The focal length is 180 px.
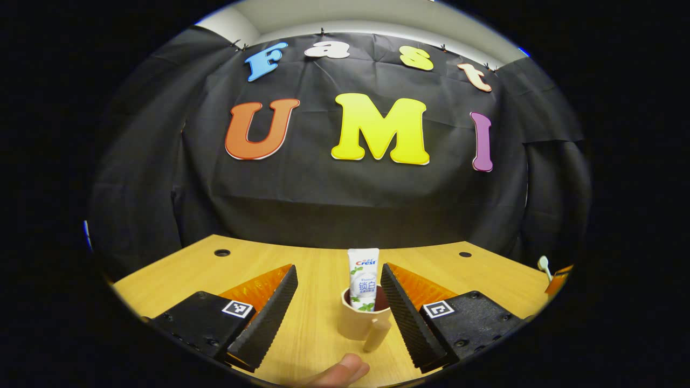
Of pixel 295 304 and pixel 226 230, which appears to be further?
pixel 226 230

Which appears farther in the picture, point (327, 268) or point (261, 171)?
point (261, 171)

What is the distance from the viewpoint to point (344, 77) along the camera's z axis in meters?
0.534

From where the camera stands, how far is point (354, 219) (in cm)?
54.8

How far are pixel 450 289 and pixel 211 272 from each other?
57.1 centimetres

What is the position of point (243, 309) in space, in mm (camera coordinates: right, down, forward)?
(-54, 68, 62)

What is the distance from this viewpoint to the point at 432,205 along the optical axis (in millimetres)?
554

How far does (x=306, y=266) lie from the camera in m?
0.422

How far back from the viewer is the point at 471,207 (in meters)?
0.573

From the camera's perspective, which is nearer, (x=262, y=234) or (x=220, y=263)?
(x=220, y=263)

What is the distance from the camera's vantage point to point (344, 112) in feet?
1.739

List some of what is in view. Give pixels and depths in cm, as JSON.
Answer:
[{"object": "wooden desktop", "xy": [318, 323], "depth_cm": 21.0}, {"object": "beige cup", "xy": [356, 323], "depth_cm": 16.8}, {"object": "white toothpaste tube", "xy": [363, 277], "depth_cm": 20.0}]

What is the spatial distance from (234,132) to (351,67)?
1.874 feet

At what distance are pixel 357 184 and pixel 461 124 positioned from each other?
1.784 feet

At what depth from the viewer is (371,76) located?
1.742ft

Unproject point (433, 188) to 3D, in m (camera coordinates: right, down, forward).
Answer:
(0.318, -0.037, 0.542)

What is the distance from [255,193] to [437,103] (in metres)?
0.809

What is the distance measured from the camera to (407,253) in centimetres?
53.7
